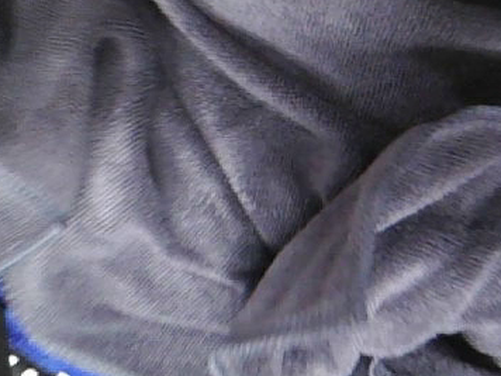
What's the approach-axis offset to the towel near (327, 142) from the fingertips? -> Roughly 10.4 cm.
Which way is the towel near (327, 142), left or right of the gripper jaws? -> Going by the photo, right.
